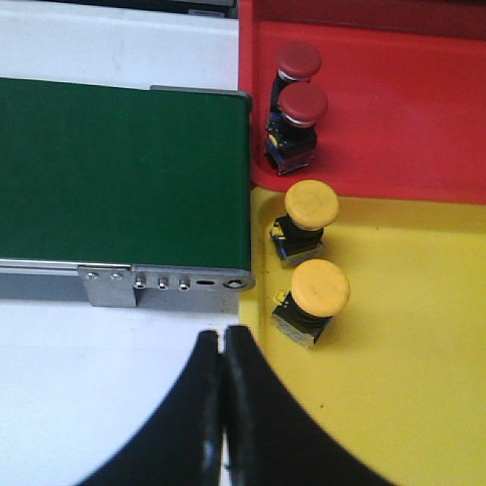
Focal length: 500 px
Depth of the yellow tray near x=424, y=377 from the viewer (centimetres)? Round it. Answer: 36 cm
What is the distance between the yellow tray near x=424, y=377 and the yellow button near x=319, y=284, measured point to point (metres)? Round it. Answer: 0.12 m
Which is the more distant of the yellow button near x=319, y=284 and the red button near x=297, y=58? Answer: the red button
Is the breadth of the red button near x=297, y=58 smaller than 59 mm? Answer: yep
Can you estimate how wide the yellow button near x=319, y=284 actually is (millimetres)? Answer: 36 mm
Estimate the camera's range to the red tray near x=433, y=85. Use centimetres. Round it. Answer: 50 cm
